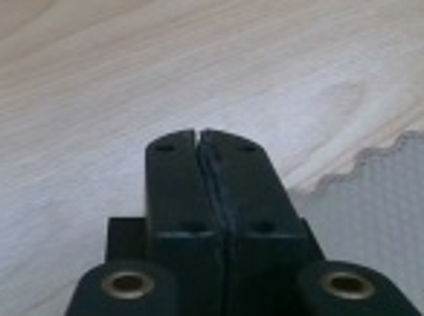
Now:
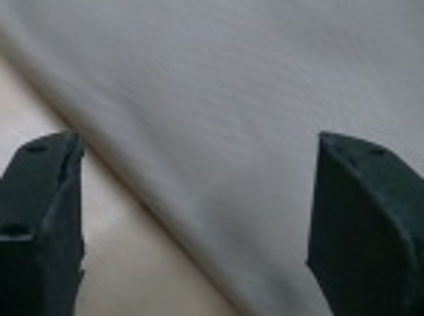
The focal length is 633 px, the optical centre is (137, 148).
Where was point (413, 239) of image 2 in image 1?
on the gripper
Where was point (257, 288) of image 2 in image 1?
out of view
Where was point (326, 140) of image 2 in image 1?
on the gripper
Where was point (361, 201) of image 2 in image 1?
on the gripper
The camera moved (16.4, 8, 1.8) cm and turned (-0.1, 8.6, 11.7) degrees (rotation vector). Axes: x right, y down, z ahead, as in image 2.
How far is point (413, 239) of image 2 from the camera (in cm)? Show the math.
In image 1: it moves with the camera, so can't triangulate
Estimated depth ≈ 7.0 cm
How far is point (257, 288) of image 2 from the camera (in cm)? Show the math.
In image 1: out of view, so can't triangulate
Estimated depth ≈ 11.9 cm
